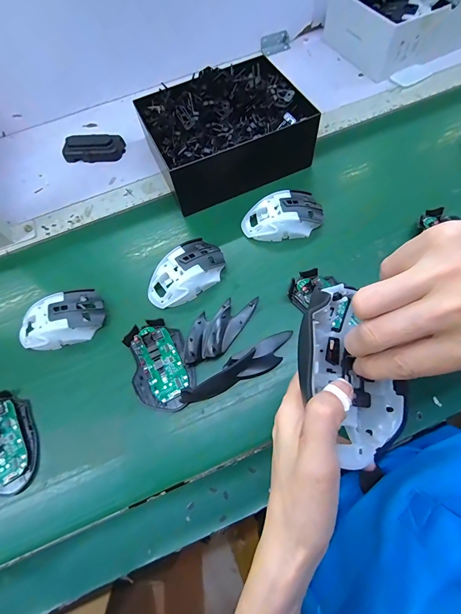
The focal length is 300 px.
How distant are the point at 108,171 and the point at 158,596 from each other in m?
0.797

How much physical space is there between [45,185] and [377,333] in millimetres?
601

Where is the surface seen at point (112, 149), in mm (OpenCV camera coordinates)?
(-209, -279, 535)

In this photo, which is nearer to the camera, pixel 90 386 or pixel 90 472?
pixel 90 472

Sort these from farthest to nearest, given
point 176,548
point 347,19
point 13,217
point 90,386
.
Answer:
point 347,19, point 13,217, point 90,386, point 176,548

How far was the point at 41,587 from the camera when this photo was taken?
300mm

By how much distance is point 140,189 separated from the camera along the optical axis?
50.7cm

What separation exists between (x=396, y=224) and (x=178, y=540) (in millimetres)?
696

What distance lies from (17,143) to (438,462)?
0.793 m

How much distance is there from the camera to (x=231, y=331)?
0.387 meters

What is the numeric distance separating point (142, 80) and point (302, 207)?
679mm

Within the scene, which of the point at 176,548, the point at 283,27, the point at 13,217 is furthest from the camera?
the point at 283,27

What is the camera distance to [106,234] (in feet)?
1.576

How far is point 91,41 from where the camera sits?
28.96 inches

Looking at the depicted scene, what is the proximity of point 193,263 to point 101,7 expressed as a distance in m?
0.733

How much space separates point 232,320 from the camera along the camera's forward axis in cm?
39.1

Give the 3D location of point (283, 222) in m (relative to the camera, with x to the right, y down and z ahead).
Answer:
(0.073, -0.118, 0.421)

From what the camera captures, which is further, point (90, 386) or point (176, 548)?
point (90, 386)

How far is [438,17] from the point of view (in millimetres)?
520

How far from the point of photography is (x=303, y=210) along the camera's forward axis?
42.6 cm

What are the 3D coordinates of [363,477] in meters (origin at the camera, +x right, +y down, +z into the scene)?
(0.160, 0.205, 0.365)

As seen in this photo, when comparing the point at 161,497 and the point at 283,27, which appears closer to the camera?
the point at 161,497

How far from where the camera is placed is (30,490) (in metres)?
0.335
